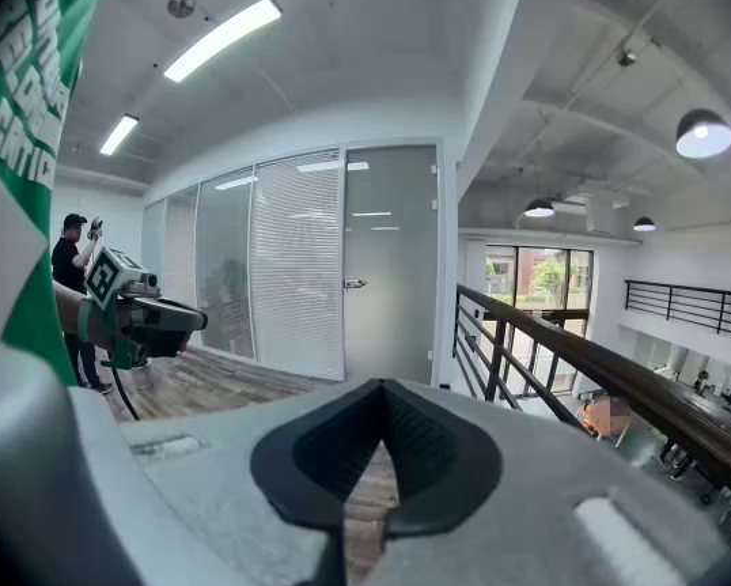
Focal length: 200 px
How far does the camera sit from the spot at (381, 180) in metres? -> 1.62 m
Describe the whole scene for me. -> This is a wide-angle view from an upper level of a bright, white-walled building, with a black gripper in the foreground. A person in dark clothes and a cap stands at the left near a row of glass partitions, and another device with a black-and-white marker on it is held up nearby. On the right, a railing overlooks a lower floor with tall windows.
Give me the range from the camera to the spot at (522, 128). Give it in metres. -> 1.84 m
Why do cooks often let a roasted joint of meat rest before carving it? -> So it keeps more of its juices.
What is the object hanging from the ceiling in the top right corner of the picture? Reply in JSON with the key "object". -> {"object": "pendant lamp"}
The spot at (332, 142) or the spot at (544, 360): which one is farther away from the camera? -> the spot at (544, 360)
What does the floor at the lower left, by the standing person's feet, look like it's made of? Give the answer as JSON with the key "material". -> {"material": "wood or wood-look planks"}
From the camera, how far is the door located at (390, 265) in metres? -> 1.70 m
